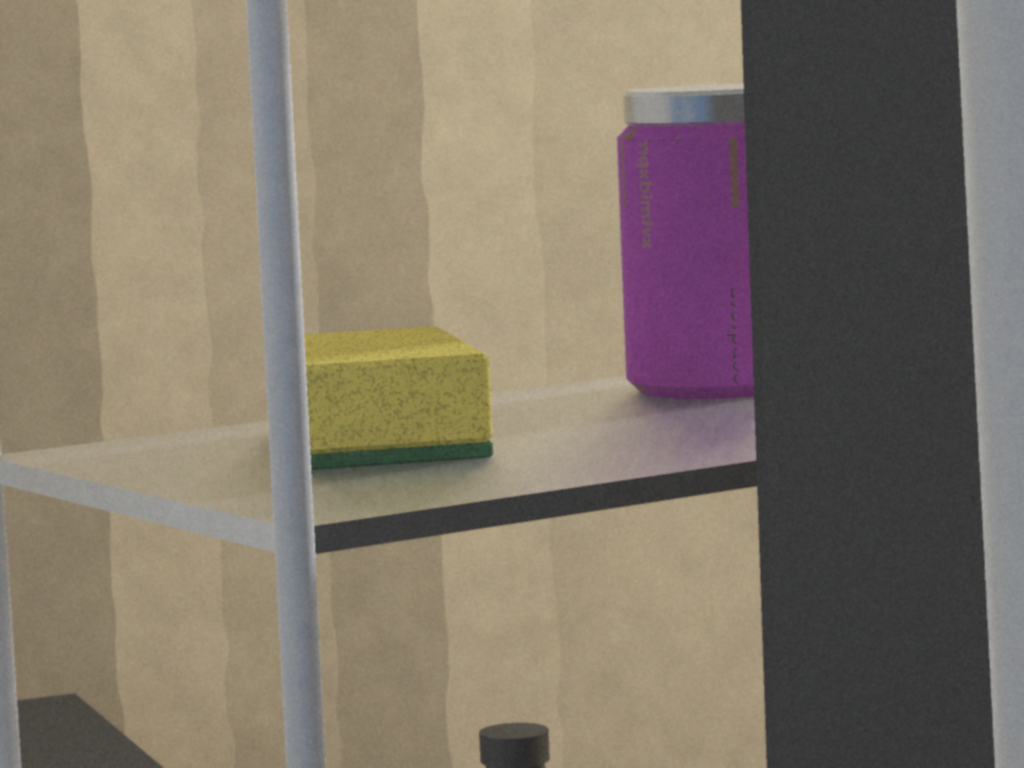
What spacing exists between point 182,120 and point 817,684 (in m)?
3.155

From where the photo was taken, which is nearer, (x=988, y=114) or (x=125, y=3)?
(x=988, y=114)

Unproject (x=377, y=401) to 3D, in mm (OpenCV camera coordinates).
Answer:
(-51, 7, 1233)

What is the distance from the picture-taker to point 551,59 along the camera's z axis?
13.287 ft

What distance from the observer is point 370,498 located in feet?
3.800

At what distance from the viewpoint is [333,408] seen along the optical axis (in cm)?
123.0

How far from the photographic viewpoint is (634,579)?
4.126m

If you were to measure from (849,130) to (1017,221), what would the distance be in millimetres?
237

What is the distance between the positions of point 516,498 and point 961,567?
0.771 feet

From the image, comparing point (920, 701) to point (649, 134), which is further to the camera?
point (649, 134)

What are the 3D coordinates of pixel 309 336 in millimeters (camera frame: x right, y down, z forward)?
(-83, -19, 1328)

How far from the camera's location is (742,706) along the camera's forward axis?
413.8 cm

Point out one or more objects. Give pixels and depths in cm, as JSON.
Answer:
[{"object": "jar", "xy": [685, 242], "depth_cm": 137.4}]

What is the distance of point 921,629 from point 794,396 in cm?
8.2

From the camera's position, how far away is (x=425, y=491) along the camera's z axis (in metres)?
1.169

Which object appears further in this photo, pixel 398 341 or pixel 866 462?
pixel 398 341

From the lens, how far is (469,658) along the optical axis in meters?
4.153

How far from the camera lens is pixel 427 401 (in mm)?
1237
